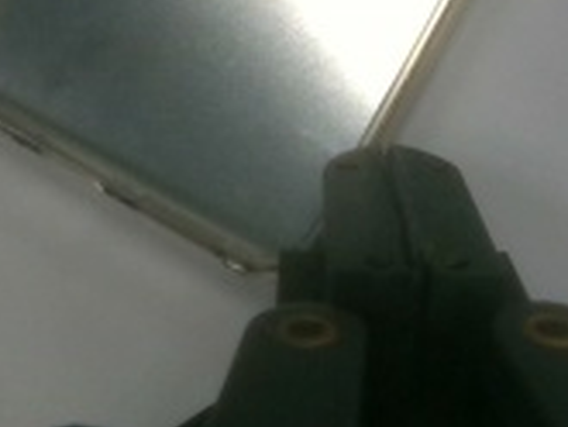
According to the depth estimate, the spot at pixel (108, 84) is thirteen centimetres from the camera.
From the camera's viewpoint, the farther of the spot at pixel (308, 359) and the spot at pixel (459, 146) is the spot at pixel (459, 146).
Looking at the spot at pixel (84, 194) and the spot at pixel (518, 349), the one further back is the spot at pixel (84, 194).
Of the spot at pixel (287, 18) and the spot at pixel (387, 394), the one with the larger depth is the spot at pixel (287, 18).
